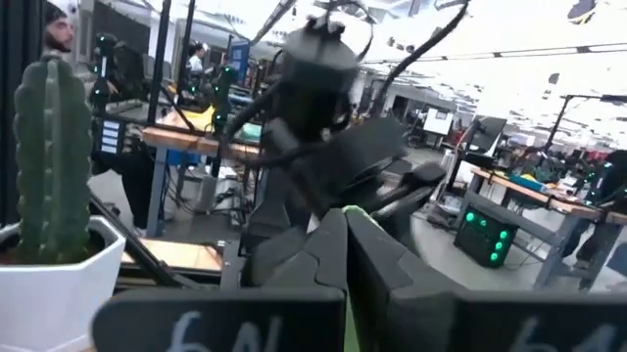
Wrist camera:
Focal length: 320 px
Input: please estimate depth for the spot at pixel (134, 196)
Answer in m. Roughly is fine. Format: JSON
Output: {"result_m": 1.8}
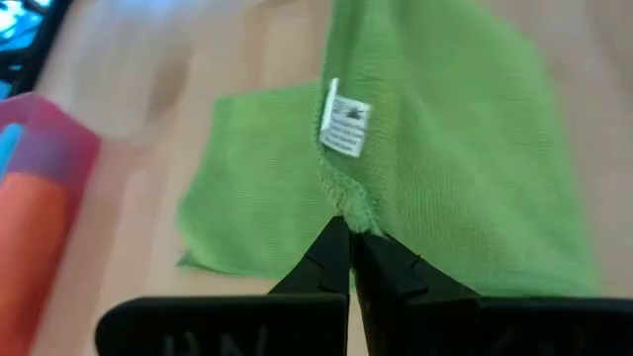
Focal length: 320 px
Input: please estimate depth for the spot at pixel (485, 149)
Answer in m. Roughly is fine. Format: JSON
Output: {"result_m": 0.2}
